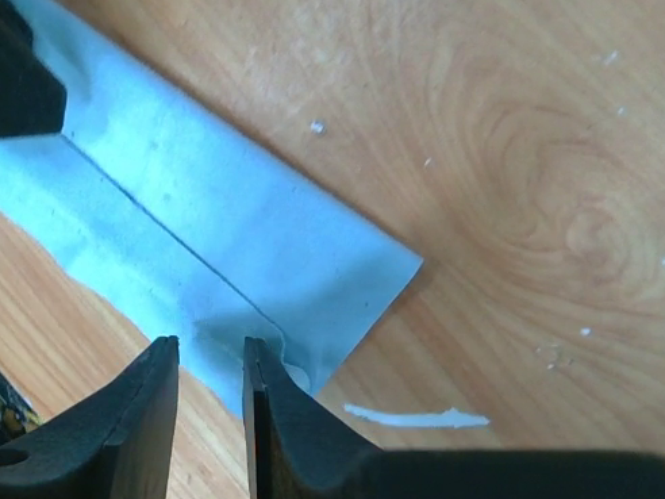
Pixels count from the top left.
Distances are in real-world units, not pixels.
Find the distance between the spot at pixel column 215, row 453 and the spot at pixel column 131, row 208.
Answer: They're about 76 millimeters apart.
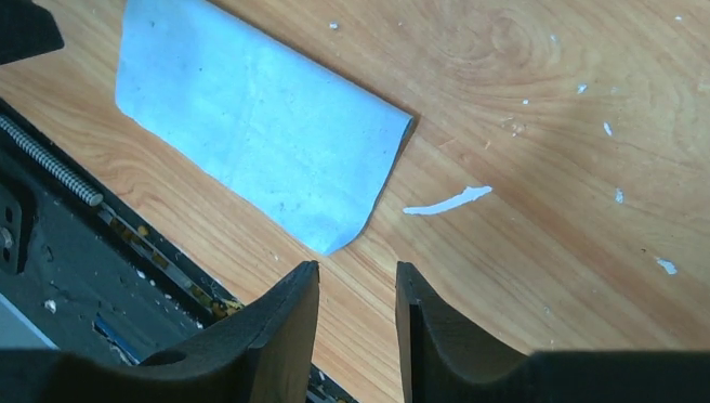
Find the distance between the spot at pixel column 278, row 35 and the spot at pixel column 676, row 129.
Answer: They're about 135 millimeters apart.
